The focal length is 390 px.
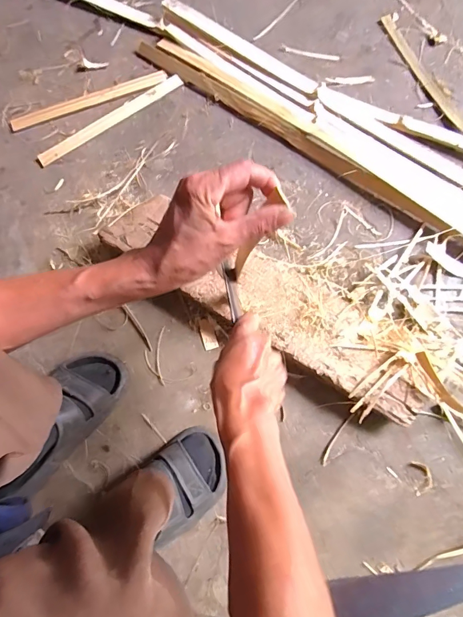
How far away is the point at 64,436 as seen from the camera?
21.24 inches

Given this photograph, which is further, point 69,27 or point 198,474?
point 69,27

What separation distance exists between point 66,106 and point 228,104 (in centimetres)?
30.5

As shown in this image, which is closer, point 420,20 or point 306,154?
point 306,154

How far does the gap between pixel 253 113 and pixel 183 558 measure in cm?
73.8

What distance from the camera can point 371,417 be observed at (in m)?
0.59

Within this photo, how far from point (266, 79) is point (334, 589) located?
0.85m

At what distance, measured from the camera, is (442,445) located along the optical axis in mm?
586

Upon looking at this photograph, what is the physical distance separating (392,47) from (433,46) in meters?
0.08

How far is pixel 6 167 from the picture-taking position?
71.4 centimetres

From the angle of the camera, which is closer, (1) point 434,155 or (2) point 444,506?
(2) point 444,506

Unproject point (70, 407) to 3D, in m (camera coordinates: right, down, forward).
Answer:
(-0.232, 0.144, 0.545)

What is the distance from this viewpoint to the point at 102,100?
752 mm

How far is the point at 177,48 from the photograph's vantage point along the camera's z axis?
774 millimetres

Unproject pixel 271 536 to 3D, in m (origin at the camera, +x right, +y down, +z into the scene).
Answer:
(0.026, 0.148, 0.245)

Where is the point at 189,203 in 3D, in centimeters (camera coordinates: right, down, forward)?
(-3.2, -7.9, 29.9)

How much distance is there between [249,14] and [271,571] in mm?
951

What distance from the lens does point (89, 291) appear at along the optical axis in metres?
0.32

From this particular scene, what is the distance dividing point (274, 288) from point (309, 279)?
64mm

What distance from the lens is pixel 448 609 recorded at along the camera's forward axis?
524 mm

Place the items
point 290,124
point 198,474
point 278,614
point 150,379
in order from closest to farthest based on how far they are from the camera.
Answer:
1. point 278,614
2. point 198,474
3. point 150,379
4. point 290,124

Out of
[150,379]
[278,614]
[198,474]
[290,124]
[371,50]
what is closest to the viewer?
[278,614]

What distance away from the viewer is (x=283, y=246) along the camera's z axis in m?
0.68
